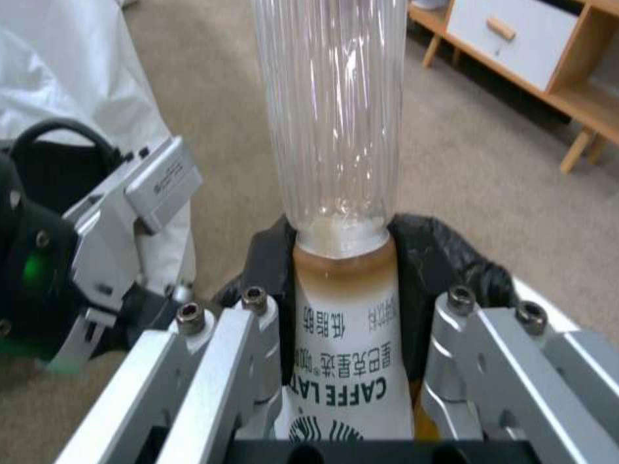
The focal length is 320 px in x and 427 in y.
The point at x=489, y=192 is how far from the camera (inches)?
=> 40.1 inches
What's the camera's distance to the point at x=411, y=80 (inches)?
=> 56.3 inches
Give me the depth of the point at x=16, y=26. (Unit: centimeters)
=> 32.5 centimeters
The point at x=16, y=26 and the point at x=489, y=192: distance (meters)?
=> 1.123 meters
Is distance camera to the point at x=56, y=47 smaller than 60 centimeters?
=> yep
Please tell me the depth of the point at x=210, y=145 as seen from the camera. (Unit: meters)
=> 1.011 meters
